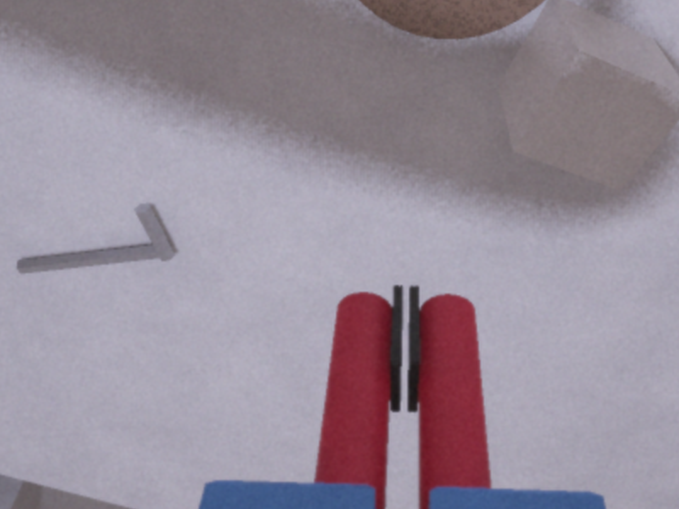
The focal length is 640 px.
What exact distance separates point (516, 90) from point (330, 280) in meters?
0.154

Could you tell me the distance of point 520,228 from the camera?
32.0 centimetres

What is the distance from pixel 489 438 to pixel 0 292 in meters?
0.326

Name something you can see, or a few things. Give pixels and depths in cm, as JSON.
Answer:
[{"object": "hex key", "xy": [107, 255], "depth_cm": 34.4}]

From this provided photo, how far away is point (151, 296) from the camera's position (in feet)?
1.223

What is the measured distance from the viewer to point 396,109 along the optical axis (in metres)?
0.279

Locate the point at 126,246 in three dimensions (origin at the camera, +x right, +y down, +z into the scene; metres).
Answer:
(-0.111, -0.004, 0.347)

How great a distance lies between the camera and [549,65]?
0.222 meters

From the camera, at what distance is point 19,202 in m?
0.331

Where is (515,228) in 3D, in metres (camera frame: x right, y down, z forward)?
(0.089, -0.013, 0.320)

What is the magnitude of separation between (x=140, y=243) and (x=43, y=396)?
171mm

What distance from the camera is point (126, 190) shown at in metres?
0.321

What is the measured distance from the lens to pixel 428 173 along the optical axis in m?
0.301

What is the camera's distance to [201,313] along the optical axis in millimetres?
380
